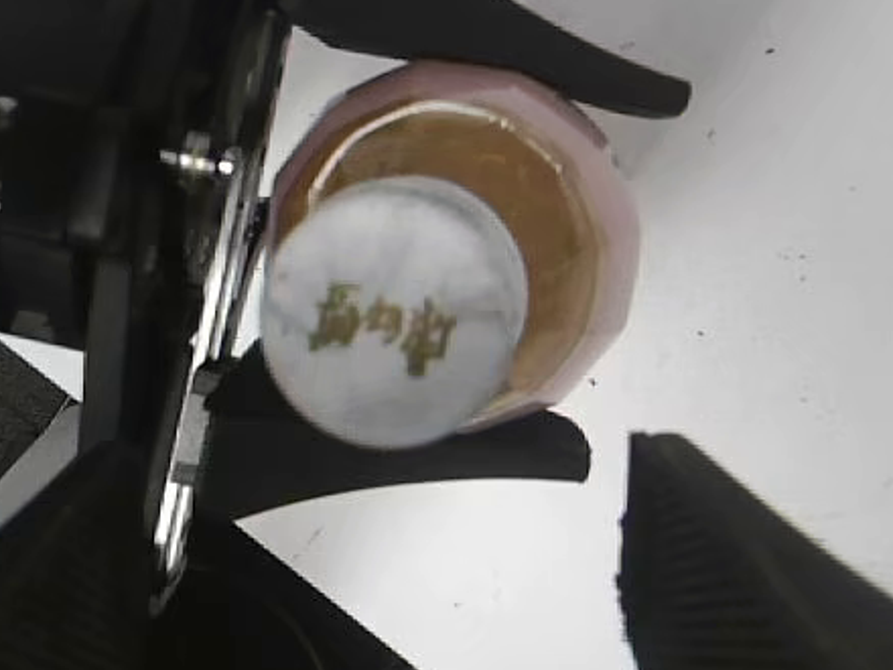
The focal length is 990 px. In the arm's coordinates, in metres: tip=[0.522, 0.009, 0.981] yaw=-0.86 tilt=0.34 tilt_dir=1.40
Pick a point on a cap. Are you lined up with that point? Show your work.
Cap: at (392, 315)
Spot straight below the gripper: (439, 416)
Error right in the image ≈ 0.002 m
Error up in the image ≈ 0.027 m
Image right, in the arm's axes = (cos(yaw), sin(yaw)) = (cos(-0.86), sin(-0.86)) = (0.652, -0.758)
Image up, in the arm's axes = (-sin(yaw), cos(yaw)) = (0.758, 0.652)
Move = error right · image right + error up · image up = 0.002 · (0.652, -0.758) + 0.027 · (0.758, 0.652) = (0.022, 0.016) m
New position = tip + move = (0.522, 0.009) + (0.022, 0.016) = (0.544, 0.025) m
Distance to move = √(0.022² + 0.016²) = 0.027 m
Lined up (within 0.02 m)? 0.027 ≥ 0.02, so no
